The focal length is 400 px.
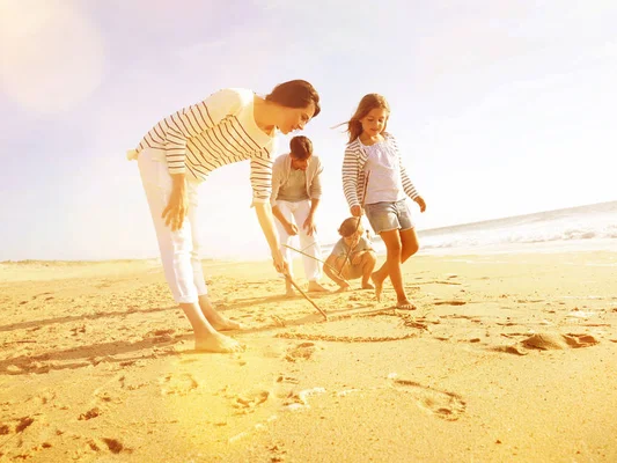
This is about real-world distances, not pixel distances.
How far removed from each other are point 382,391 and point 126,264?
68.6ft

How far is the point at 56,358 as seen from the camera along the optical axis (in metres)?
2.54

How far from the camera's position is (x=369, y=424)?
1388 millimetres

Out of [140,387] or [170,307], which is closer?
[140,387]

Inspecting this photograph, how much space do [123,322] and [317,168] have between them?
273cm

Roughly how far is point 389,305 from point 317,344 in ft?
4.78

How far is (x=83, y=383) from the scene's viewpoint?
1.97m

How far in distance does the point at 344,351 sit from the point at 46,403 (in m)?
1.43

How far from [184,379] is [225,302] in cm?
276

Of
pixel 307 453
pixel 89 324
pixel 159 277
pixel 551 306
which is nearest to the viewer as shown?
pixel 307 453

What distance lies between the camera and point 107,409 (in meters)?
1.65

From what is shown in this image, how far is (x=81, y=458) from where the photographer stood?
130 centimetres

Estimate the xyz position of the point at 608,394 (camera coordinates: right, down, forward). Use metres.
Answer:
(1.13, 0.61, 1.49)

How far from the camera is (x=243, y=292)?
18.3ft

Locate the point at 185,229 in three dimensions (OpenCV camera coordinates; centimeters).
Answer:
(-77, -1, 254)

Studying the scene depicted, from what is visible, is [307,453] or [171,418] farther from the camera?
[171,418]

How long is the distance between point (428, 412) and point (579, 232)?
43.8 ft

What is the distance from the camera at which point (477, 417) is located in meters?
1.40

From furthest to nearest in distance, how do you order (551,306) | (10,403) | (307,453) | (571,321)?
(551,306), (571,321), (10,403), (307,453)

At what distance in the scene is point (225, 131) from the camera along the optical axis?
259 centimetres

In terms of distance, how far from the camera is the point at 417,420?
140 centimetres

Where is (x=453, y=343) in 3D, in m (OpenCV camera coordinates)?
(0.83, 0.64, 2.28)

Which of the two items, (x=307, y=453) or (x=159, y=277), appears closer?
(x=307, y=453)
